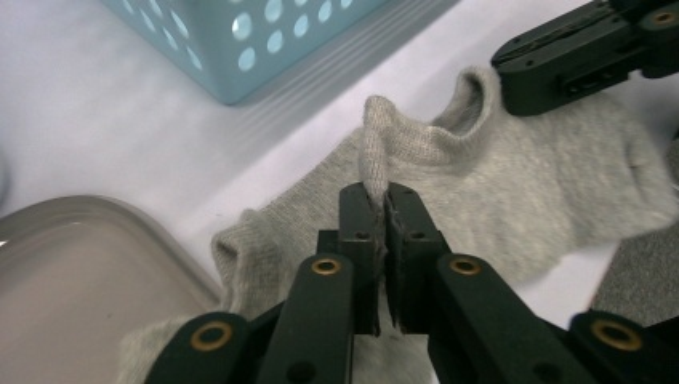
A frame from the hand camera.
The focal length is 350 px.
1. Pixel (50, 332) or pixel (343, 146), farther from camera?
pixel (343, 146)
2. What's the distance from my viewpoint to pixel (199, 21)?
~0.112 m
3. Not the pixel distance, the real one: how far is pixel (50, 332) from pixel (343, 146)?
~0.117 m
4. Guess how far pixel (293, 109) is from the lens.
~0.156 m
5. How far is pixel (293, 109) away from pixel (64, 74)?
~0.103 m
